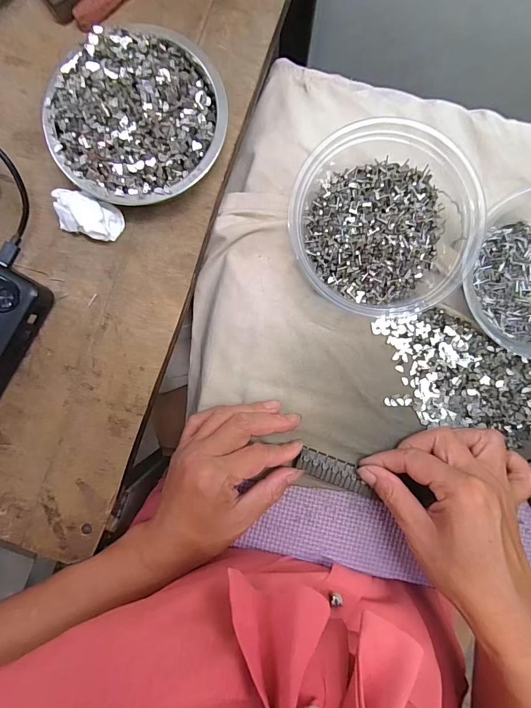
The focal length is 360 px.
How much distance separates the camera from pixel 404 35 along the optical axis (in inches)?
17.04

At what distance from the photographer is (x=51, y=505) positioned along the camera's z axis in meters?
0.26

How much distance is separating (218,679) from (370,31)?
2.049 ft

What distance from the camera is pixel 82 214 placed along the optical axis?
0.24 meters

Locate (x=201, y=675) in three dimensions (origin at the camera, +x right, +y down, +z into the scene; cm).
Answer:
(-2.9, 14.6, 16.1)

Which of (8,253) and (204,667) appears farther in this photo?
(8,253)

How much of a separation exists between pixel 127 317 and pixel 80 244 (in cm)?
6.5

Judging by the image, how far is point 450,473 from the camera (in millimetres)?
226

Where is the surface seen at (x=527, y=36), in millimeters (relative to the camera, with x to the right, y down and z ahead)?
(291, -352, 394)

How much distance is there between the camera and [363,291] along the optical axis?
0.875ft

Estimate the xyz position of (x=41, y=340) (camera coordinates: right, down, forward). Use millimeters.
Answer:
(-164, -10, 261)

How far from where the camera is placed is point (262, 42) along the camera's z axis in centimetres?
27.0

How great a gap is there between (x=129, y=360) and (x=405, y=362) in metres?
0.21

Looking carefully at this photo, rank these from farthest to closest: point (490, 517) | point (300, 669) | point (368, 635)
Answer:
point (490, 517) > point (368, 635) > point (300, 669)

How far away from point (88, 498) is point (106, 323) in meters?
0.13

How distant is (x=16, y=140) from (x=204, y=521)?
30.8 centimetres

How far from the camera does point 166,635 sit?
17.2 centimetres

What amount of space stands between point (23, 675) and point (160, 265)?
240mm

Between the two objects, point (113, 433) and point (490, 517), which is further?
point (113, 433)

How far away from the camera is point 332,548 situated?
0.927 ft

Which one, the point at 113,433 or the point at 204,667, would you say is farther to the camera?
the point at 113,433

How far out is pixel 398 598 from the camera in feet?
0.88

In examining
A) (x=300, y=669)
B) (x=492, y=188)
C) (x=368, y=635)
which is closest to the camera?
(x=300, y=669)
